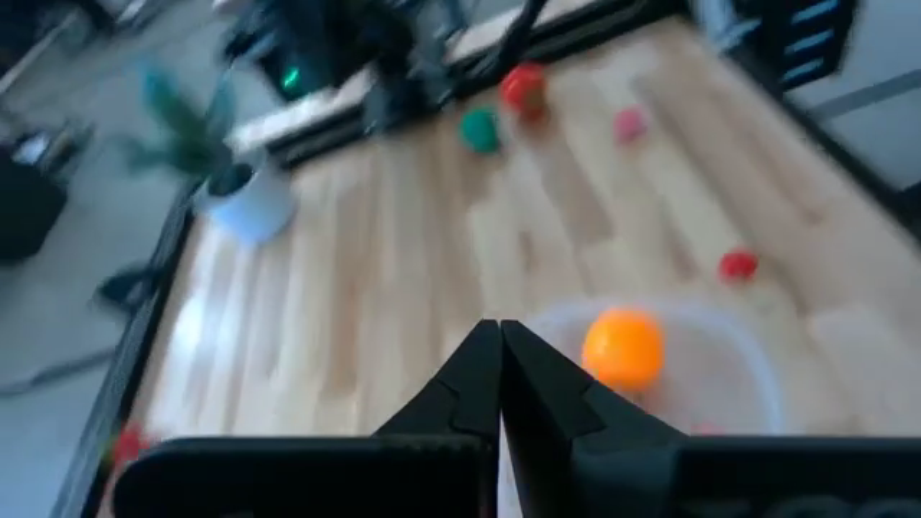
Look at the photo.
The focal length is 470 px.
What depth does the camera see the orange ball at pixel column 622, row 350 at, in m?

0.312 metres

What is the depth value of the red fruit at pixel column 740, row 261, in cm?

36.1 centimetres

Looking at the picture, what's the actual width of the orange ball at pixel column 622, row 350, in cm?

5.2 centimetres

